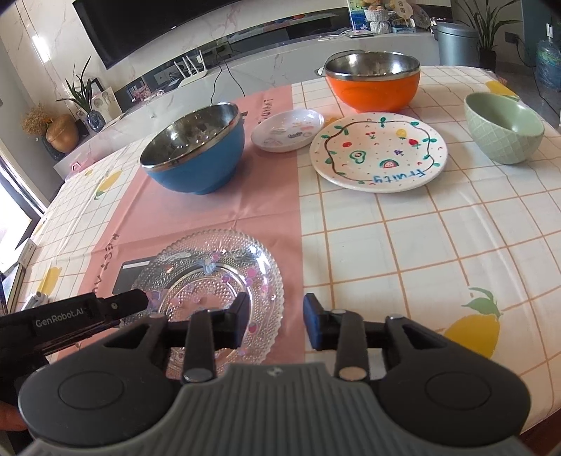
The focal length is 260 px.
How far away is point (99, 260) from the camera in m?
0.283

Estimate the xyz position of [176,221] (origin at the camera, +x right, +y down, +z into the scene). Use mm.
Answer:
(-110, -16, 276)

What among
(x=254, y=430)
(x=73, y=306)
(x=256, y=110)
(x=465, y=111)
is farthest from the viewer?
(x=256, y=110)

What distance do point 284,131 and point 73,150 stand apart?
217.5cm

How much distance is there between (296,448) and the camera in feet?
0.112

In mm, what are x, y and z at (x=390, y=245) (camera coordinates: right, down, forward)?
(84, 7, 181)

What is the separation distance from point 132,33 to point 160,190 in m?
1.599

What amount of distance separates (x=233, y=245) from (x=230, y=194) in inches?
3.81

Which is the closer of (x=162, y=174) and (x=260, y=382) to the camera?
(x=260, y=382)

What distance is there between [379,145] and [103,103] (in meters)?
2.067

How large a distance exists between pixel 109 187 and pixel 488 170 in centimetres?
57.5

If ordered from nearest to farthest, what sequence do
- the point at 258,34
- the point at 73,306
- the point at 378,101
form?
the point at 73,306 < the point at 378,101 < the point at 258,34

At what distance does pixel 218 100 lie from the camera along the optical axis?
137.8cm

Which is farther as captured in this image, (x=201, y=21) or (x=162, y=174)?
(x=201, y=21)

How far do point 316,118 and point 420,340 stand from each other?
11.93 inches

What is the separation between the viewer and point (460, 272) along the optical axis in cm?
14.8

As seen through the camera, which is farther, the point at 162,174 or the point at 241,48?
the point at 241,48

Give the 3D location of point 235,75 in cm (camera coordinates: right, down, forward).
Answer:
(-22.8, -89.5, 125.8)

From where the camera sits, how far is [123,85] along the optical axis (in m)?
1.456

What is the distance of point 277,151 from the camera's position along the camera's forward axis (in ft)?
0.957

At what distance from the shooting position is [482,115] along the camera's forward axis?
0.655ft

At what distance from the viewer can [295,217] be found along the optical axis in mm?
226

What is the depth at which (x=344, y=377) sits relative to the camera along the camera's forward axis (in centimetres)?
5.5
